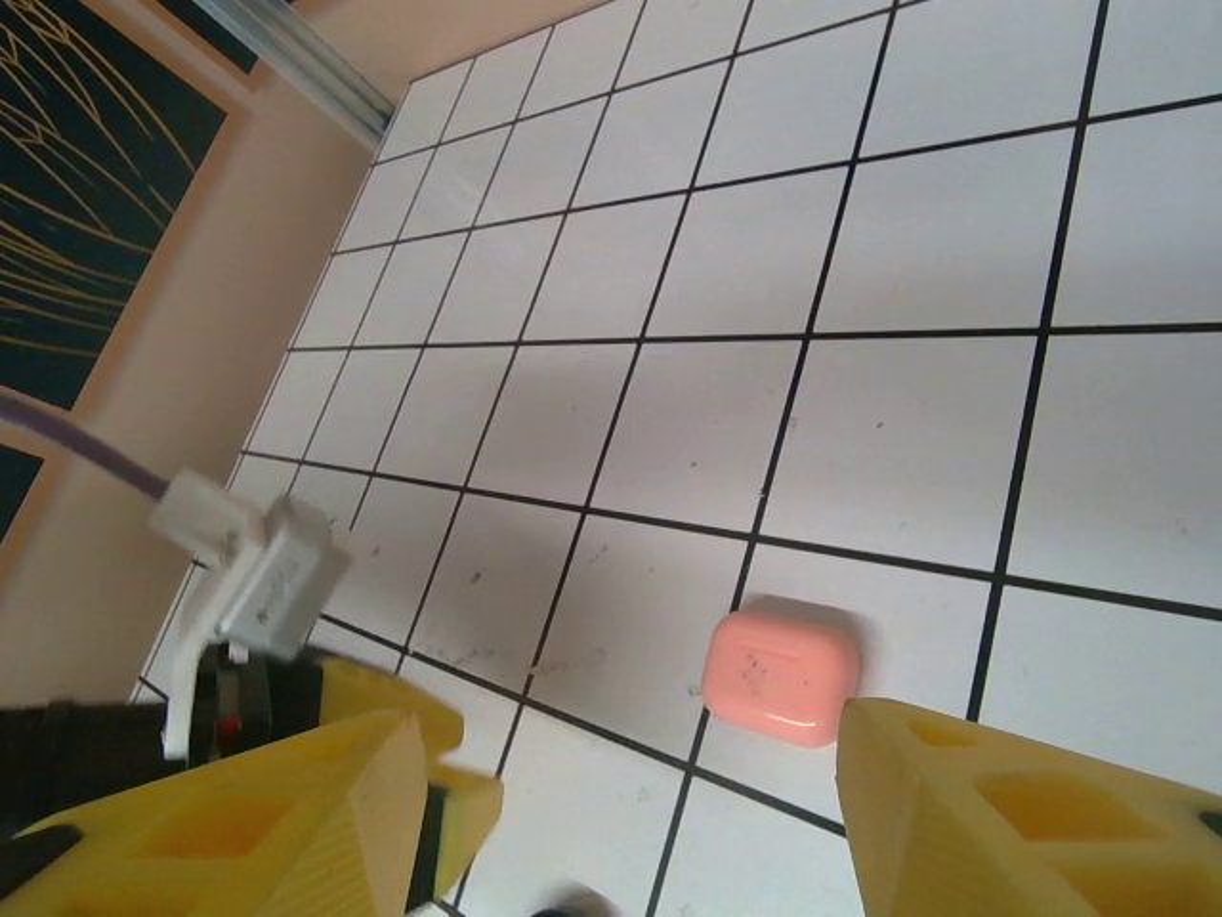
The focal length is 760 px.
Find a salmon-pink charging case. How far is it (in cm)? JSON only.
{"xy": [783, 673], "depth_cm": 28.1}
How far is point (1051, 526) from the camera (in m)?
0.265
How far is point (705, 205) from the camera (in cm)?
43.1
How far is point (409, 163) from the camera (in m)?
0.680
